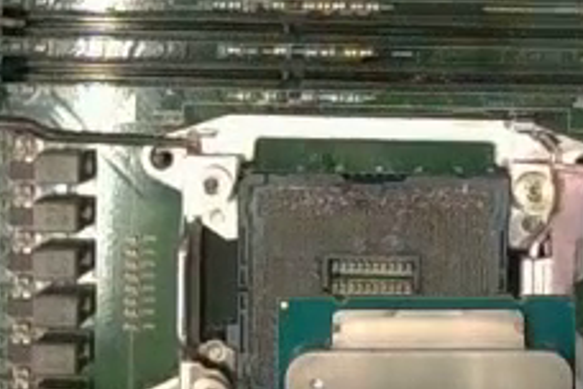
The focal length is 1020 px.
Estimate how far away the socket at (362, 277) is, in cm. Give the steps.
Actual span ~ 5.9 cm
Endpoints: (238, 279), (506, 276)
Span in the image = sqrt((506 - 238)**2 + (279 - 276)**2) = 268 px
Distance from the camera = focal length * actual span / span in the image = 1020 * 5.9 / 268 = 22.5 cm
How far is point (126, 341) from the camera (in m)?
0.23
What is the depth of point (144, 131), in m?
0.23
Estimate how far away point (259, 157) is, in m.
0.23
